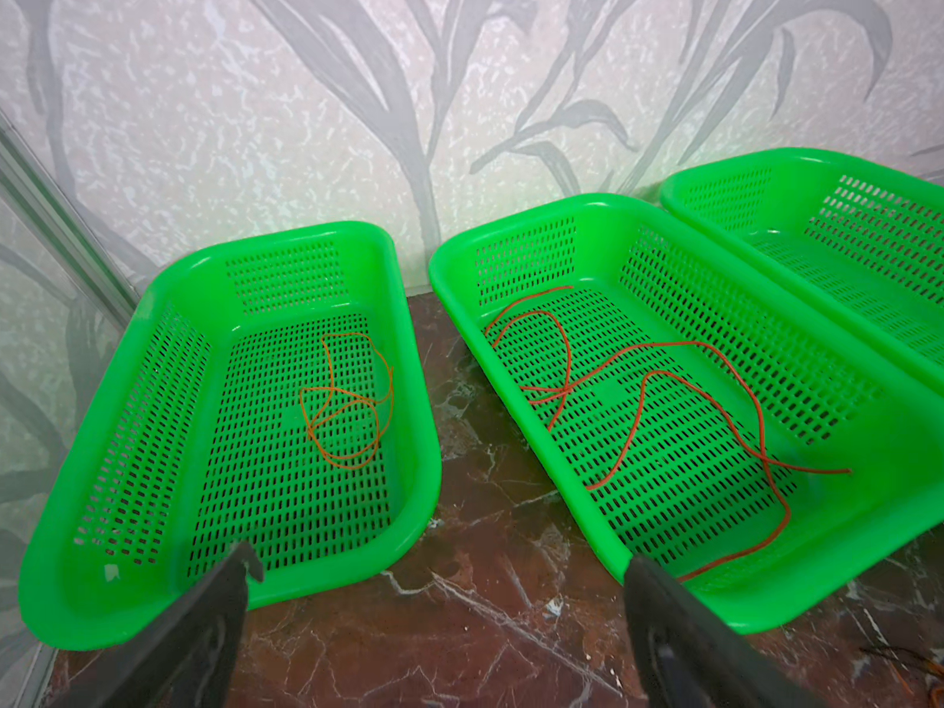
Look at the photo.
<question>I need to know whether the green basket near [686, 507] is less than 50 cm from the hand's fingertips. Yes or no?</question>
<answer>Yes.</answer>
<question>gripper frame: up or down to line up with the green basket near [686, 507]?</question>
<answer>Down.</answer>
